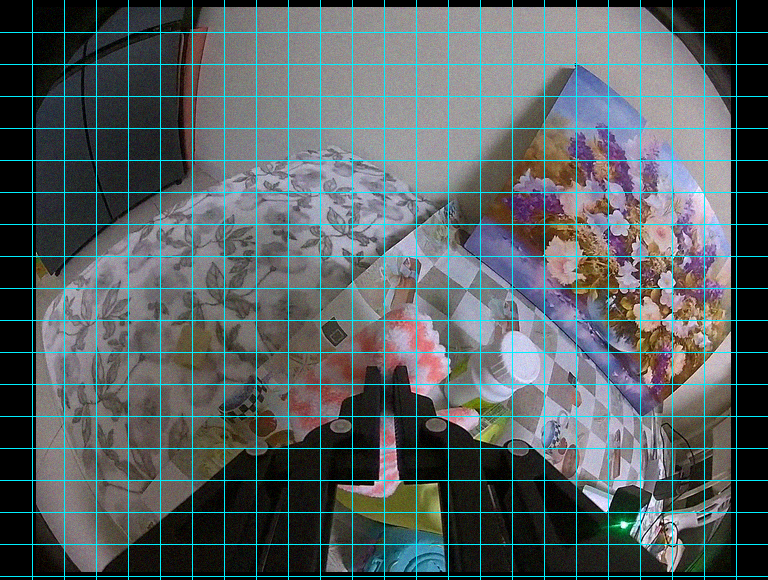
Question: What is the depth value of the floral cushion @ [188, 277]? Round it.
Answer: Depth: 0.26 m.

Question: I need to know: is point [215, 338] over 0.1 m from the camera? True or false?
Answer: True.

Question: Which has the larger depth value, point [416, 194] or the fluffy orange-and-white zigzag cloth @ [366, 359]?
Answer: Looks like point [416, 194].

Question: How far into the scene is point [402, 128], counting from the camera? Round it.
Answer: The depth is 0.44 m.

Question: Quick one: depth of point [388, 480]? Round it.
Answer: 0.13 m.

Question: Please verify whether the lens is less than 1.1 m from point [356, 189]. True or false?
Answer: True.

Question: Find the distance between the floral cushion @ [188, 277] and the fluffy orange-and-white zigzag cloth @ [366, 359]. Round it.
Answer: approx 0.28 m

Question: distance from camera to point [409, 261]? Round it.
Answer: Looks like 0.36 m.

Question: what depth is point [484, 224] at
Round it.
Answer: It's 0.40 m away.

